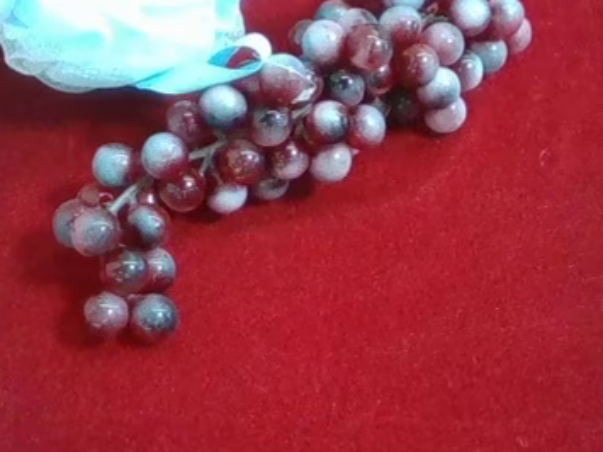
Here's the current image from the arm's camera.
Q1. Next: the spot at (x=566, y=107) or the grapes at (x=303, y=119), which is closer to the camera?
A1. The grapes at (x=303, y=119) is in front.

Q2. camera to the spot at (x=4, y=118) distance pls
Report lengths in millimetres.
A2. The depth is 459 millimetres.

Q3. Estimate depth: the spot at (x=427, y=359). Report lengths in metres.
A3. Approximately 0.406 metres.

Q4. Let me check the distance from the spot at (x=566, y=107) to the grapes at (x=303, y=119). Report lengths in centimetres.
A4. Best guess: 14.1 centimetres.

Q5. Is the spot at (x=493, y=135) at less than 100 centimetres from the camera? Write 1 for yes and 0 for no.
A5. 1

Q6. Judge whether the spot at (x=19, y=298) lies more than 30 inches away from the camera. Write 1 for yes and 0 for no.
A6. 0

